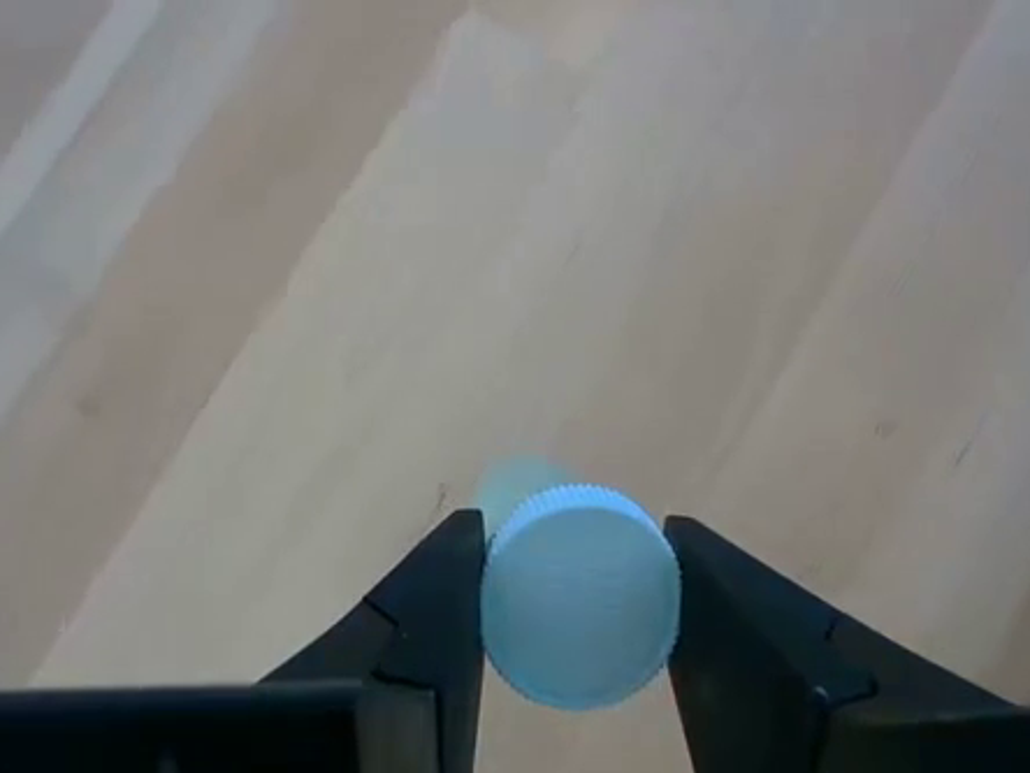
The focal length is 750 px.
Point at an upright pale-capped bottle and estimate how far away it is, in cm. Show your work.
Location: (576, 595)
Edges: (578, 482), (583, 710)
Apparent span = √((583 - 578)² + (710 - 482)²) = 228 px
True span ≈ 2.8 cm
Distance = focal length × true span / apparent span = 750 × 2.8 / 228 = 9.2 cm
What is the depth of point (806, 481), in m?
0.22
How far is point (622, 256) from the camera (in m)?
0.23
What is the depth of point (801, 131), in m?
0.23
